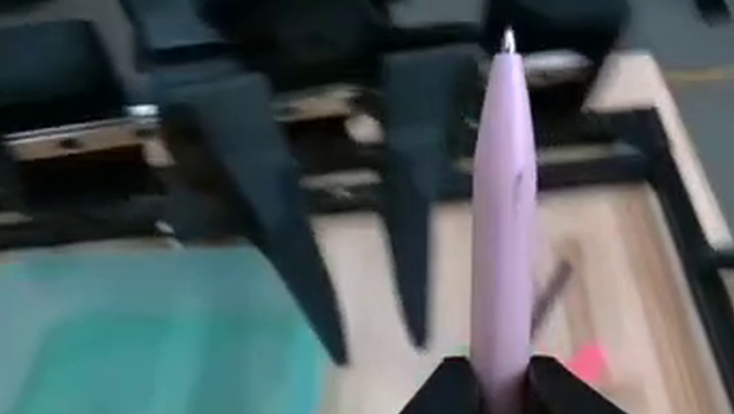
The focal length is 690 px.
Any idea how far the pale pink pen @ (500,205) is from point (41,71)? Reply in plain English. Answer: About 157 millimeters, straight-line.
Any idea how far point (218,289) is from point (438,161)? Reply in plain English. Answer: About 391 millimeters, straight-line.
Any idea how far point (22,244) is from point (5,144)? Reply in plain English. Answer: About 484 millimeters, straight-line.
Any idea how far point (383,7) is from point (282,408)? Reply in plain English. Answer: About 347 millimeters, straight-line.
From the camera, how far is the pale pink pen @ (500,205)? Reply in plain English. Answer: Depth: 102 millimeters.
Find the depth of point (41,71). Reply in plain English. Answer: Estimated at 207 millimeters.
